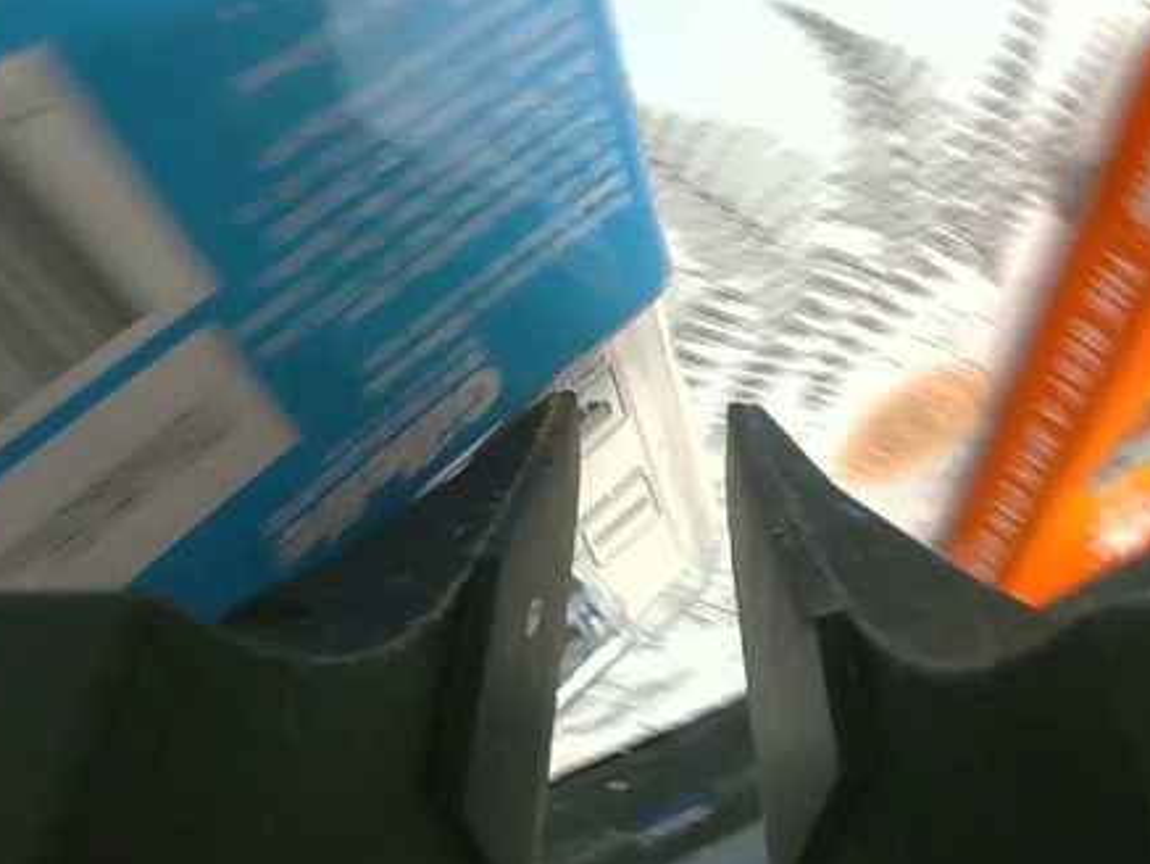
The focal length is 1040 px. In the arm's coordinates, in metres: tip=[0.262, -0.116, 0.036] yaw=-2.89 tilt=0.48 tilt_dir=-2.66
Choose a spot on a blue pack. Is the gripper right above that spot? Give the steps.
Blue pack: pixel (243, 188)
Going straight down, the gripper lands at: (584, 318)
Gap right in the image ≈ -0.041 m
Gap up in the image ≈ 0.065 m
Image right, in the arm's axes = (cos(yaw), sin(yaw)) = (cos(-2.89), sin(-2.89)) = (-0.969, -0.249)
Image up, in the arm's axes = (-sin(yaw), cos(yaw)) = (0.249, -0.969)
Move = gap right × image right + gap up × image up = -0.041 × (-0.969, -0.249) + 0.065 × (0.249, -0.969) = (0.056, -0.053) m
Target = tip + move = (0.262, -0.116) + (0.056, -0.053) = (0.318, -0.169) m
Distance to move = √(0.056² + (-0.053)²) = 0.077 m
Lined up (within 0.02 m)? 0.077 ≥ 0.02, so no
